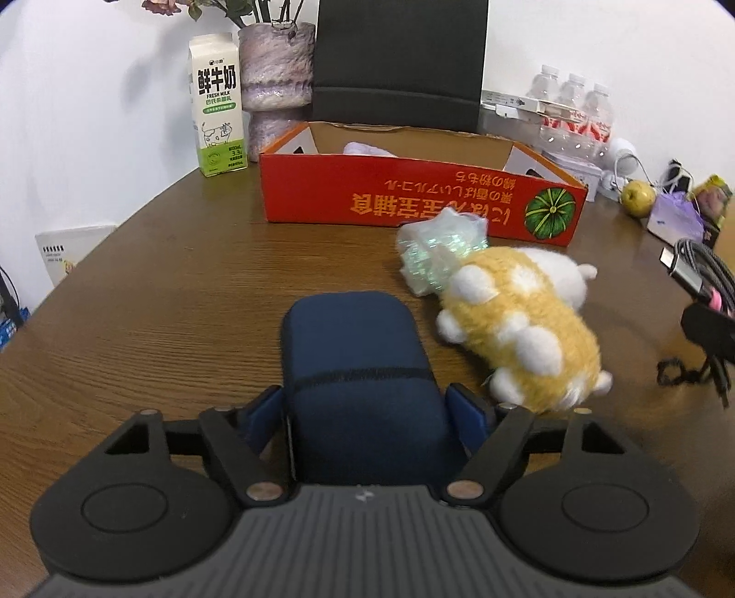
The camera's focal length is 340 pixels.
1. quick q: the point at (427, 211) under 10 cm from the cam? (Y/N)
N.
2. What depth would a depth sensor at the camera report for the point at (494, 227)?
31.8 cm.
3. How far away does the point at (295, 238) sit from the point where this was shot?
30.2 cm.
